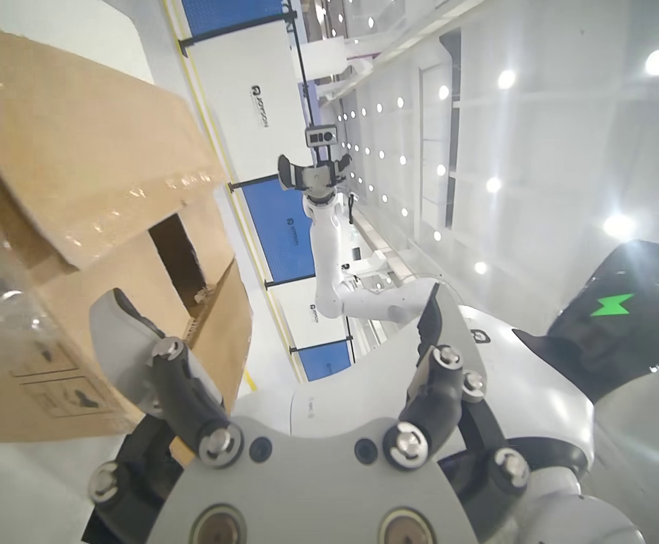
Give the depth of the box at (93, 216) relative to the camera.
0.13 meters or so.

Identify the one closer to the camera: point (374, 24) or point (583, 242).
Point (583, 242) is closer.

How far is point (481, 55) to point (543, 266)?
About 3.41 meters, straight-line.

